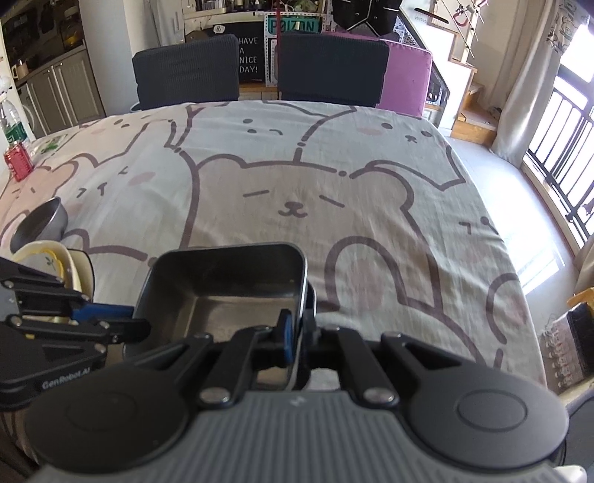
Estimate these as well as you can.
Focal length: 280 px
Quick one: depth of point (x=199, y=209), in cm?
It's 34.4 cm away.
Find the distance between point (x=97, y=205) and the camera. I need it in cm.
Estimated at 34.7 cm.
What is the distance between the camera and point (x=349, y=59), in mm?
Looks like 772 mm.
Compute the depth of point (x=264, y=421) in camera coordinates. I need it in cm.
4.8 cm from the camera.
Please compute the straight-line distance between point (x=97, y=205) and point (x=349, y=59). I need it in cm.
About 87.9 cm.
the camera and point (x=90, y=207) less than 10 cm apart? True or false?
False
